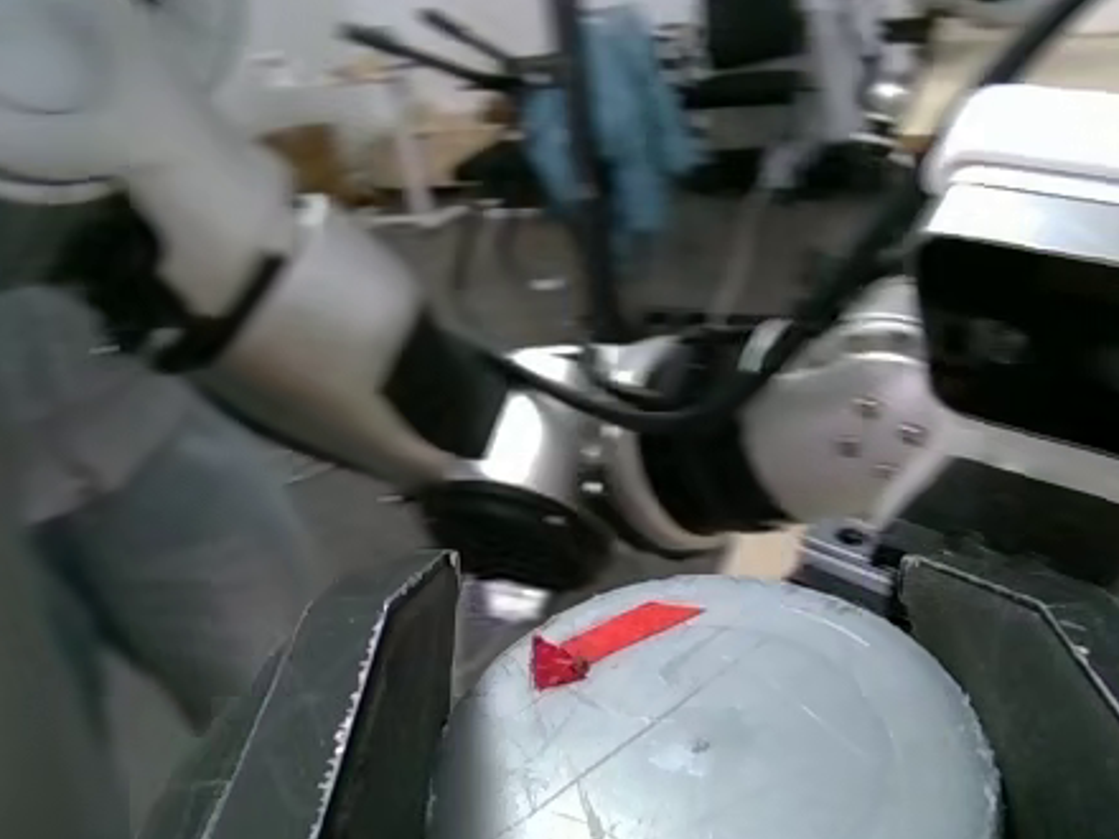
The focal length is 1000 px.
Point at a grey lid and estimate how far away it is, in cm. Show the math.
Position in the image: (746, 817)
Endpoints: (435, 782), (997, 806)
Size in pixels = √((997 - 435)² + (806 - 782)²) = 563 px
True size ≈ 4.3 cm
Distance from the camera = focal length × true size / size in pixels = 1000 × 4.3 / 563 = 7.6 cm
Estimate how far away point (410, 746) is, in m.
0.07
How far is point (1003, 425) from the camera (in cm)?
14.9
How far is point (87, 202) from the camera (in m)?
0.24
